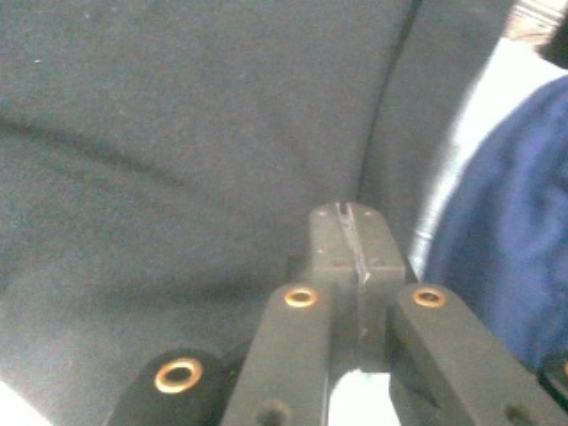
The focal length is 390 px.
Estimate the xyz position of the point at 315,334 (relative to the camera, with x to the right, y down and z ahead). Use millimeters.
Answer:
(5, 20, 63)

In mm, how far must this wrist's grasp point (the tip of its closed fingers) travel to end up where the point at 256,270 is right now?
40

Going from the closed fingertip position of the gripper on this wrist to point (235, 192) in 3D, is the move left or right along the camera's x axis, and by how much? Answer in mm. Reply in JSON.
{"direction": "left", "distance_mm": 35}

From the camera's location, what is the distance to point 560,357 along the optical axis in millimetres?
57

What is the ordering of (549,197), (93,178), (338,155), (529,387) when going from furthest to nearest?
(549,197)
(338,155)
(93,178)
(529,387)

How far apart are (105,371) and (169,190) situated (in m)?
0.063

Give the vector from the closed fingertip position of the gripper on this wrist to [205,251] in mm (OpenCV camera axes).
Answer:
(-44, 6, 26)

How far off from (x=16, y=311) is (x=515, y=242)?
199 mm

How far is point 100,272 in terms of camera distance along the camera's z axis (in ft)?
0.406

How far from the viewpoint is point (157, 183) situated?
5.64 inches

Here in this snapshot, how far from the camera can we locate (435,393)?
0.188ft

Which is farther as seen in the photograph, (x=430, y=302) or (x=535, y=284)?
(x=535, y=284)

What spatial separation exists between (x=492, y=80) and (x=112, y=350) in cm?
26.4

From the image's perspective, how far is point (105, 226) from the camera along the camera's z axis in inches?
5.14

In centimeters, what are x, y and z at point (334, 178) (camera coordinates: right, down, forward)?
(2.1, -1.5, 16.0)

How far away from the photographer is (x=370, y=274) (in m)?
0.075

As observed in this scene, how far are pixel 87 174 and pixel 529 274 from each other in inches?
7.39

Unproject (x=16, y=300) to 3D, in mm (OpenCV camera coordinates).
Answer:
(-78, 26, 116)

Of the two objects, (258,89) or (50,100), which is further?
(258,89)

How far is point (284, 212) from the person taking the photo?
0.153 meters

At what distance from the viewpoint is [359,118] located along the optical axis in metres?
0.169

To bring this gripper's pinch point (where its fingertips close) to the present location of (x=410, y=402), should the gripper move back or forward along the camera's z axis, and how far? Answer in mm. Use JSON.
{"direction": "back", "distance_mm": 42}

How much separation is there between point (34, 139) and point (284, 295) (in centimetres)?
11.3

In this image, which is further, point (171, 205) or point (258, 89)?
point (258, 89)

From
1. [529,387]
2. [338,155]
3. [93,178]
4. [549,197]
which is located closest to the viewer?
[529,387]

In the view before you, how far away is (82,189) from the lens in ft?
0.435

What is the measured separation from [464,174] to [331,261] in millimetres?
169
